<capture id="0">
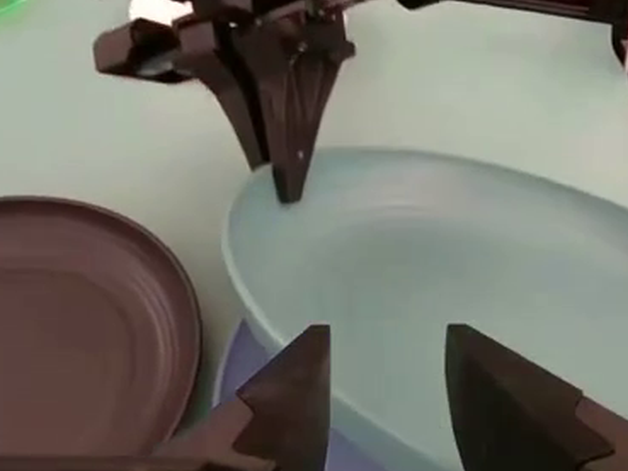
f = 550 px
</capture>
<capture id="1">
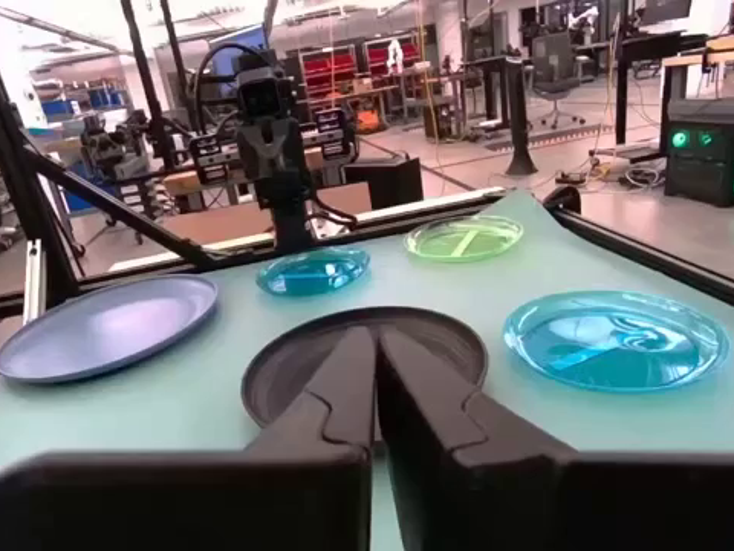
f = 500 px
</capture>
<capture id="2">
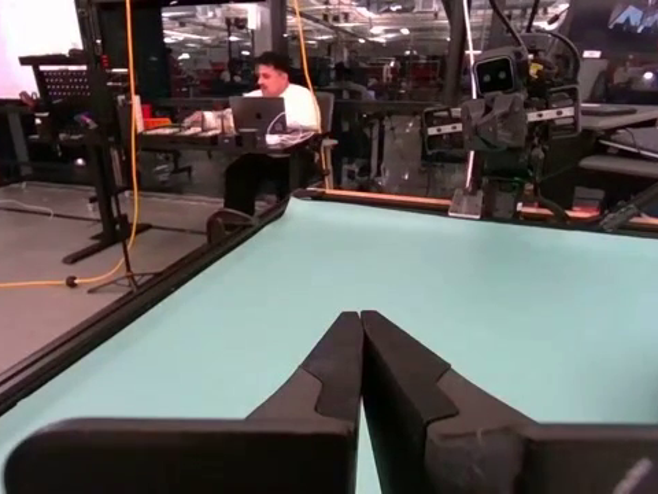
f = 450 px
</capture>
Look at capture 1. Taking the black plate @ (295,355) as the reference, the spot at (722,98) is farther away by 130 inches.
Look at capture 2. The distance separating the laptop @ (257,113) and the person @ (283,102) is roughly 6 inches.
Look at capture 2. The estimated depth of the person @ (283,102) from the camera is 94 inches.
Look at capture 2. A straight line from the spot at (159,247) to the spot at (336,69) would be 76 inches long.
